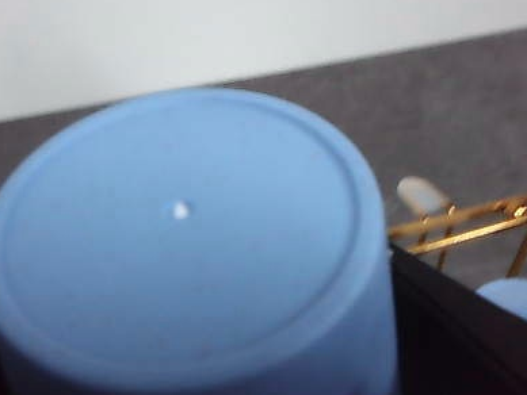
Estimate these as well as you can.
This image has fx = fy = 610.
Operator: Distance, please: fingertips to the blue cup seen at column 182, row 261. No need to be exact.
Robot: Approx. 5cm.
